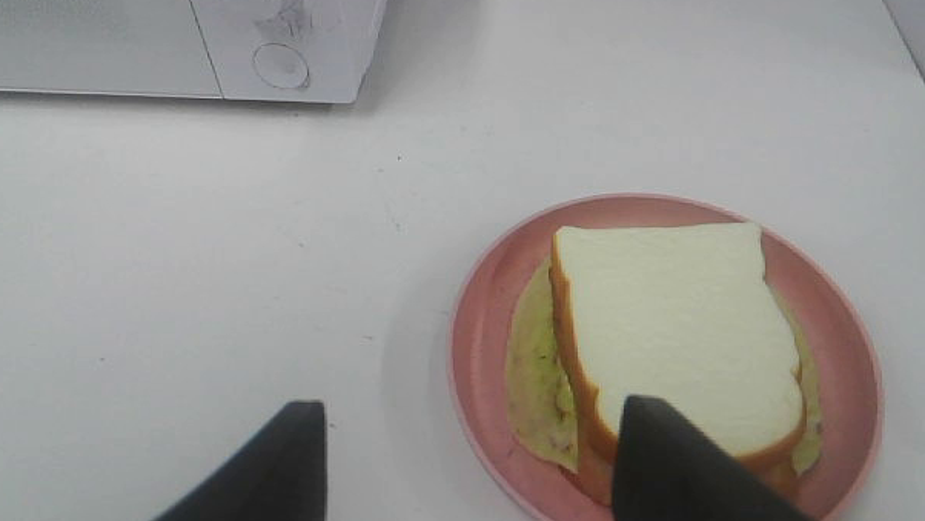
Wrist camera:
How much do the fingers need to go left or right to get in line with the sandwich seen at 678,338?
[A] 4 in left [B] 4 in right
[B]

How far would my fingertips travel in a straight line to get to the round pink plate seen at 486,317?
[A] 12 in [B] 52 in [C] 24 in
[A]

Robot, how far forward along the gripper's axis is the sandwich seen at 678,338 from your fingertips?
[A] 42 in [B] 25 in [C] 14 in [D] 8 in
[D]

